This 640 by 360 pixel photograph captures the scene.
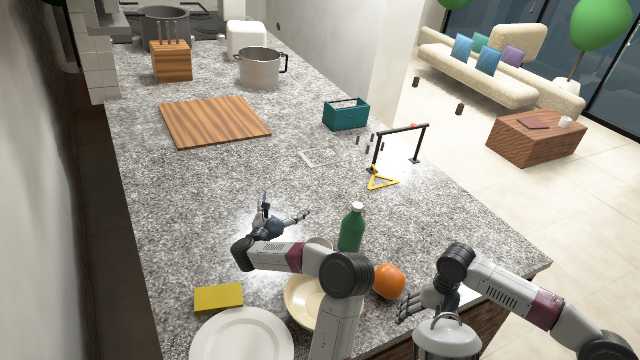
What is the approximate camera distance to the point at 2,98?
1.246 m

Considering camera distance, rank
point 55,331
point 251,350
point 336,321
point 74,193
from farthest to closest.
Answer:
point 74,193 → point 55,331 → point 251,350 → point 336,321

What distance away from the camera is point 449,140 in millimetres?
4302

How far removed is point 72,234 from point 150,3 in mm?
3638

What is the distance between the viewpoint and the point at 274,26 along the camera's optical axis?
17.243 feet

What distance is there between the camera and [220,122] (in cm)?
216.2

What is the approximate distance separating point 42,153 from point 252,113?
1.041m

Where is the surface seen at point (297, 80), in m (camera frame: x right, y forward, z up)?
(-0.162, 2.807, 0.716)

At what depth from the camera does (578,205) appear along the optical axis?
3583 mm

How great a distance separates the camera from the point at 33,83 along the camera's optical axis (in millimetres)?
1907

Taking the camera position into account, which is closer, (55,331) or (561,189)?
(55,331)

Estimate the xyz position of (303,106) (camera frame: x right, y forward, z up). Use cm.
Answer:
(-10.5, 248.3, 46.8)

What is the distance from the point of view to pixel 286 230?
156.9 cm

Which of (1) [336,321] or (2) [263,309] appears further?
(2) [263,309]

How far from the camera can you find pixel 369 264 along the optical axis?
34.04 inches

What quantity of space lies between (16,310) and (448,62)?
5307 mm

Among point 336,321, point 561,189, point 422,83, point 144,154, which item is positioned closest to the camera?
point 336,321

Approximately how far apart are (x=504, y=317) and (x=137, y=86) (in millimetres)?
2413

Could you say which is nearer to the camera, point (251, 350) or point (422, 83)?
point (251, 350)

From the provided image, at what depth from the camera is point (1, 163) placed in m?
1.073

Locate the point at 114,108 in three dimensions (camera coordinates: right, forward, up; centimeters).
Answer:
(-115.1, 218.4, 40.0)

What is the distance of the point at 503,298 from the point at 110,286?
2.255 meters

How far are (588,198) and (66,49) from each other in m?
5.802
